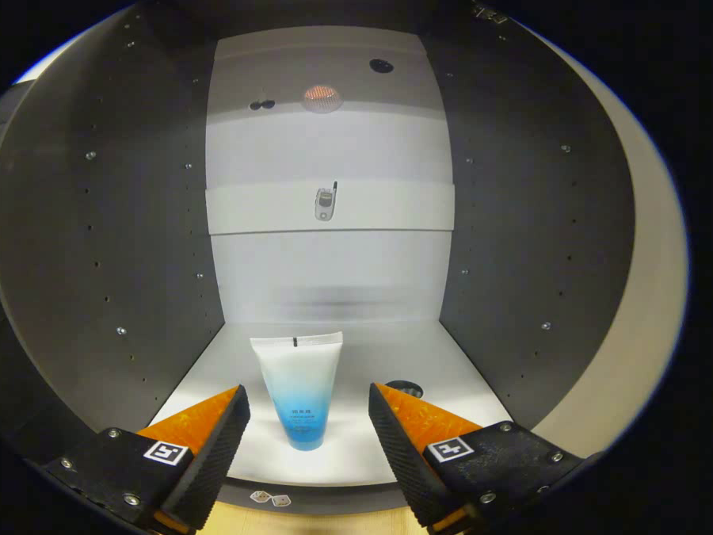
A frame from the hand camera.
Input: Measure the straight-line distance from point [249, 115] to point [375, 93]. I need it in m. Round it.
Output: Straight line: 0.06 metres.
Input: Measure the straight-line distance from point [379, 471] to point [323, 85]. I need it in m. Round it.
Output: Straight line: 0.16 metres.
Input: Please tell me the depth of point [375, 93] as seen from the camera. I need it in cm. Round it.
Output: The camera is 9 centimetres from point [375, 93].
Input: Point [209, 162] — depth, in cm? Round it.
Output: 9 centimetres or so.
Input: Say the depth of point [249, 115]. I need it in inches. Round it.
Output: The depth is 3 inches.
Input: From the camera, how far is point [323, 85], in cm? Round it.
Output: About 9 centimetres.
